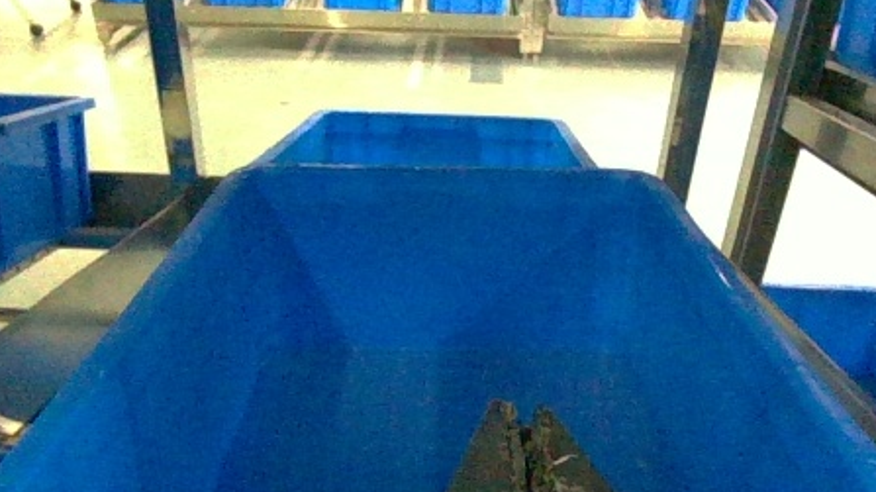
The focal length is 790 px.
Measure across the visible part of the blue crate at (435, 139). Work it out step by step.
Real size ≈ 33.4 cm
Endpoints: (285, 137), (577, 142)
Apparent size = √((577 - 285)² + (142 - 137)²) = 292 px
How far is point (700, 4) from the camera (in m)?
0.94
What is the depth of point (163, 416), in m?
0.41
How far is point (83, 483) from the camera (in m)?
0.32
